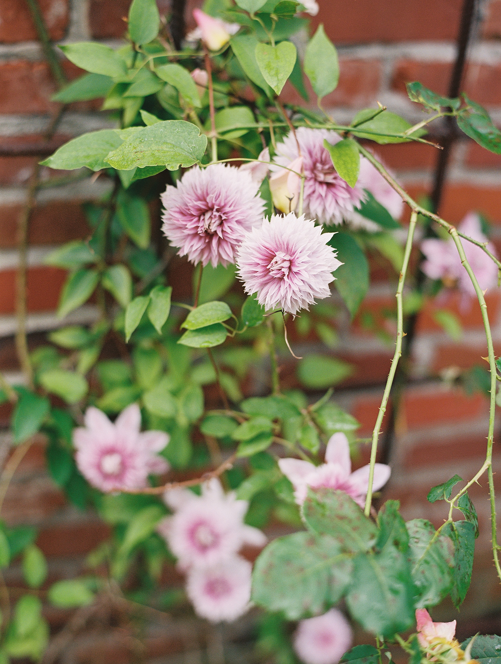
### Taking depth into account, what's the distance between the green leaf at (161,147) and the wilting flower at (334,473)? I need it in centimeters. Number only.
28.0

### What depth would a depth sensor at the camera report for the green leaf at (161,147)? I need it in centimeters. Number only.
45.3

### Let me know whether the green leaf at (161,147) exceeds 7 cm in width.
No.

